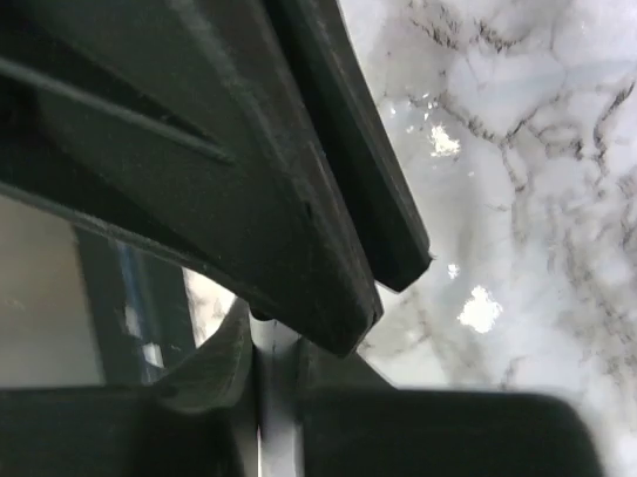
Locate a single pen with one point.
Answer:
(273, 452)

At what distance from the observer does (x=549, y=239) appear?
18.1 centimetres

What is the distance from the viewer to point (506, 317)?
195mm

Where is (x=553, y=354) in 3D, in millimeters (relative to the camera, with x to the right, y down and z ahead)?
(94, 47, 187)

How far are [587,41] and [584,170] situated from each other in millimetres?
45

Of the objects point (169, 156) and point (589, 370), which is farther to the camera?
point (589, 370)

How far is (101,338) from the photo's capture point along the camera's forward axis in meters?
0.363

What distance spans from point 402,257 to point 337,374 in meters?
0.024

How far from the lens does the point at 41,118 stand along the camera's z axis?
0.264ft

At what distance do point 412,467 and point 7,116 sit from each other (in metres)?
0.087

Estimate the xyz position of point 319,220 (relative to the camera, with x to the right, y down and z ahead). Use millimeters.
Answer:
(0, -3, 66)

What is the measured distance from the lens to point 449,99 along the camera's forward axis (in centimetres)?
19.4

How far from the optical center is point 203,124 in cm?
6.5

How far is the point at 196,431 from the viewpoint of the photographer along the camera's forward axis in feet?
0.145

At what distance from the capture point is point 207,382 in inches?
3.11

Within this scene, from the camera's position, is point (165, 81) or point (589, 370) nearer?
point (165, 81)

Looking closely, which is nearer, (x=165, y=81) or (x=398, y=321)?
(x=165, y=81)

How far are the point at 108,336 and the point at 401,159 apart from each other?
27.6 centimetres
